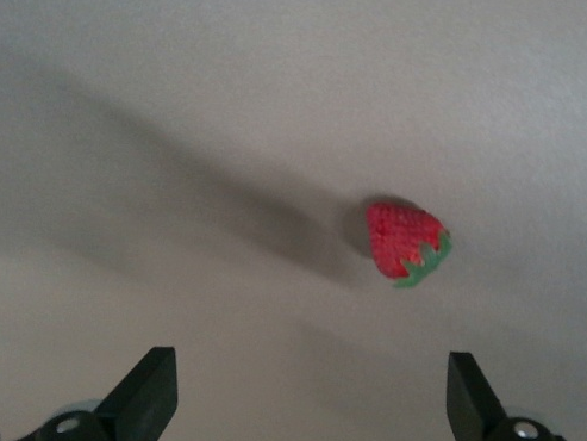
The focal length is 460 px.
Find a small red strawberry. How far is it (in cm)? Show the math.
Pixel: (411, 242)
Edge pixels: (370, 206), (433, 269)
Span in the image = sqrt((433 - 370)**2 + (269 - 206)**2) = 89 px
Real span ~ 3.7 cm
Distance = focal length * real span / span in the image = 460 * 3.7 / 89 = 19.1 cm
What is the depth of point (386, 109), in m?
0.185
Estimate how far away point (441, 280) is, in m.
0.208
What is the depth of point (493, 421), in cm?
11.3
